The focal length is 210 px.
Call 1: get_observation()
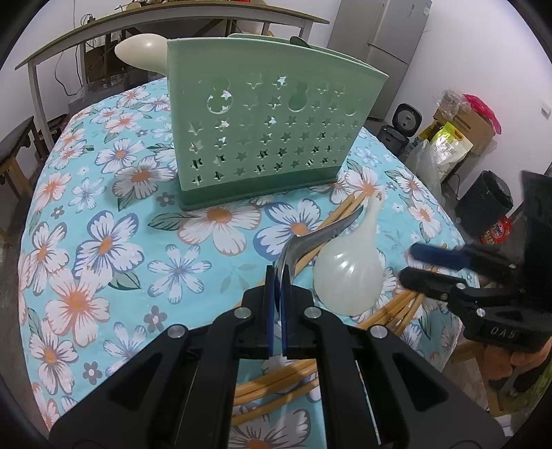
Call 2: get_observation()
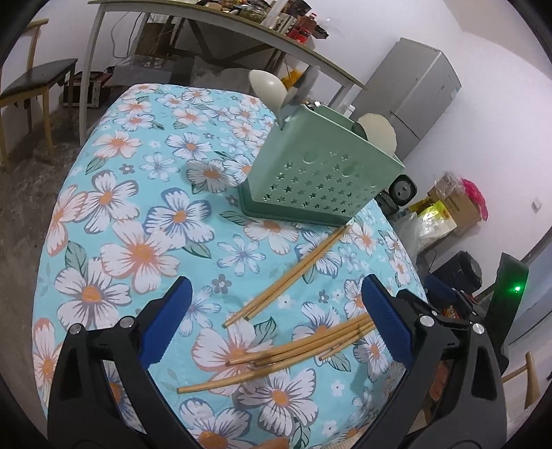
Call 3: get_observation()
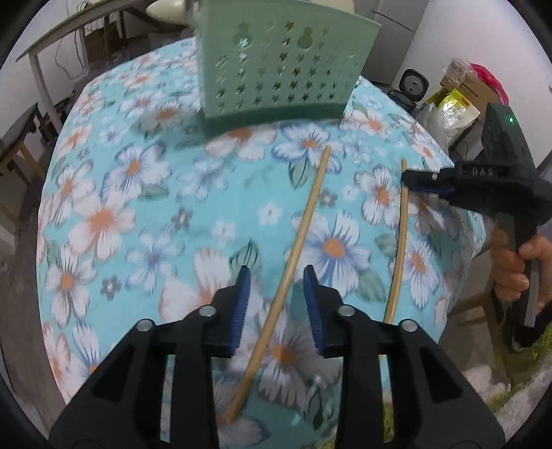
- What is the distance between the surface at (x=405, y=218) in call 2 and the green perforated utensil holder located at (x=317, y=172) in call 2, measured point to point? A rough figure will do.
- 129 cm.
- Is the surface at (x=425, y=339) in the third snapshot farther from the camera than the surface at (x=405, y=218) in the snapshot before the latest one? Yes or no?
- No.
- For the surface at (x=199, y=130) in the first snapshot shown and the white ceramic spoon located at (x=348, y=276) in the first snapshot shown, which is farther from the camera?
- The white ceramic spoon located at (x=348, y=276) in the first snapshot shown.
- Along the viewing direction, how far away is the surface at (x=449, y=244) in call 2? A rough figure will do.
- 152 cm.
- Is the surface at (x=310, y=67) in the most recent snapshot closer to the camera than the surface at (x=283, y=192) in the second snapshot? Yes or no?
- Yes.
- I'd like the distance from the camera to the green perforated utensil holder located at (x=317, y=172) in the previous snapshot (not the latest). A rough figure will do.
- 23 cm.
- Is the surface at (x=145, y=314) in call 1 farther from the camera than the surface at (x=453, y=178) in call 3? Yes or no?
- No.
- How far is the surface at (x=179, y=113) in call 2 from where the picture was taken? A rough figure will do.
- 31 cm.
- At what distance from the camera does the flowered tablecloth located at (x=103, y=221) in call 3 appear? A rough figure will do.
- 13 cm.
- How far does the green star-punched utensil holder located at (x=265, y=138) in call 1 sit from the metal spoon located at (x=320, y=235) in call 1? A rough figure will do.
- 9 cm.
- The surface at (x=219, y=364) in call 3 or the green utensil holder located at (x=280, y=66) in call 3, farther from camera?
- The green utensil holder located at (x=280, y=66) in call 3.
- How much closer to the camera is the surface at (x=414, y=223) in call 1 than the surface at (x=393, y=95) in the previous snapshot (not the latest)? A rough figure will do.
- 130 cm.
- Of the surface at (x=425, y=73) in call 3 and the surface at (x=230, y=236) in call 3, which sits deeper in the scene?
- The surface at (x=425, y=73) in call 3.
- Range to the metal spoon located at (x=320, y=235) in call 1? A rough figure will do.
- 17 cm.
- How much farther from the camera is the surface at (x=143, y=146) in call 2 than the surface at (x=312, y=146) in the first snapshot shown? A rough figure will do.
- 3 cm.
